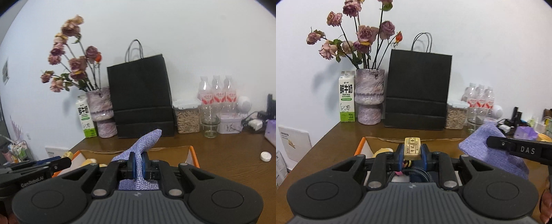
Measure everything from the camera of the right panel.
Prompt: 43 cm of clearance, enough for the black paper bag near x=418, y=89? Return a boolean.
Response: True

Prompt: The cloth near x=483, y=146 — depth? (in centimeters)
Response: 19.1

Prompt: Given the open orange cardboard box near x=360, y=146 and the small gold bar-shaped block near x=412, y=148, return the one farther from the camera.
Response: open orange cardboard box

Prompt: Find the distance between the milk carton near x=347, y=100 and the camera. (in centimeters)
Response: 52.3

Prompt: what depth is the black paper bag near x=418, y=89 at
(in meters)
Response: 0.516

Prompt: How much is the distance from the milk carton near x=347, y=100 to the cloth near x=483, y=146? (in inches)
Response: 21.4

